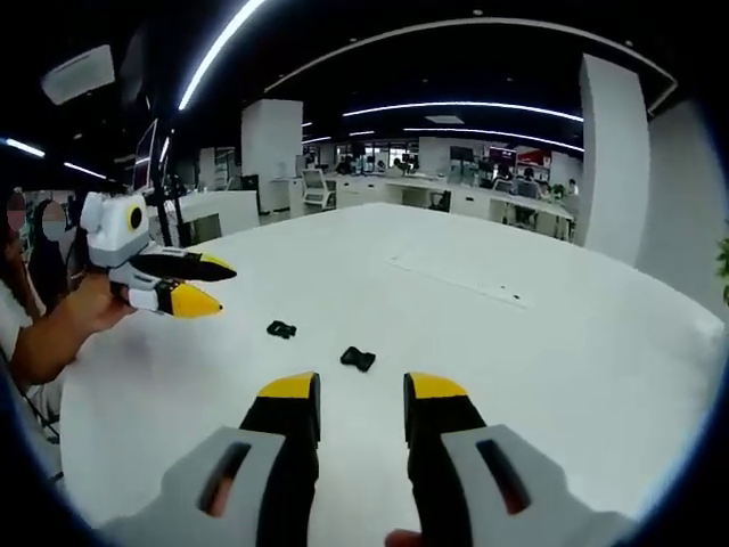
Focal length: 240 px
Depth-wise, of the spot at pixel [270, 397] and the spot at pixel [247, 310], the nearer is the spot at pixel [270, 397].
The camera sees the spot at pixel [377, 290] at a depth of 343 mm.
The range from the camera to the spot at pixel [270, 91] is 3555 mm.
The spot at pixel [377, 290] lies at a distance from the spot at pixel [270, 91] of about 5259 mm.
